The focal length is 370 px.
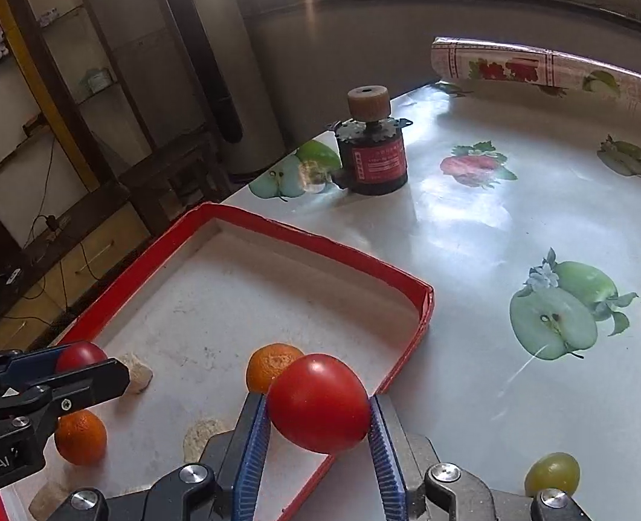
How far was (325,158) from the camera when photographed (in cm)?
36.4

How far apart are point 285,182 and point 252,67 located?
1701 millimetres

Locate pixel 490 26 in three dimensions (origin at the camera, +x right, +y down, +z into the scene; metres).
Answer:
(0.577, -0.825, 1.001)

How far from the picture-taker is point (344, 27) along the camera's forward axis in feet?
4.66

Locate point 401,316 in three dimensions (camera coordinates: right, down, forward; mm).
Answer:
(49, 33, 219)

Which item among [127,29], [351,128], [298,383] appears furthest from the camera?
[127,29]

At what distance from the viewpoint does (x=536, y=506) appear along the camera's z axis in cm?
5.9

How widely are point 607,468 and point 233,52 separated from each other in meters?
1.97

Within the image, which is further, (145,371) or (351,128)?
(351,128)

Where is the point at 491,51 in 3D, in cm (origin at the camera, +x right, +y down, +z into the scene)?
(20.7, -26.4, 37.1)

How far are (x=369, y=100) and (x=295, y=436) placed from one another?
0.824ft

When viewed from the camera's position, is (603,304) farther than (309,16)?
No

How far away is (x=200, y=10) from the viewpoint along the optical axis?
4.548ft

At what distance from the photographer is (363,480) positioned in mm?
157

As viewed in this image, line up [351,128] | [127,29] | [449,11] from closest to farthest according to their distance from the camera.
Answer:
1. [351,128]
2. [449,11]
3. [127,29]

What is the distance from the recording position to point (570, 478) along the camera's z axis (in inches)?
4.43

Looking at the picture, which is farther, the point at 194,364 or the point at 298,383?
the point at 194,364

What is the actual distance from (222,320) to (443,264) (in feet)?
0.52

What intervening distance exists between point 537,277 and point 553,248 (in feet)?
0.12

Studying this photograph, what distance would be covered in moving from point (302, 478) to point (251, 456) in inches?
3.85

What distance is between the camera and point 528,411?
16.0 centimetres

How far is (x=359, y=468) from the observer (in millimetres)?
163

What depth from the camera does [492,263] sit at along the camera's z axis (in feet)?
0.79
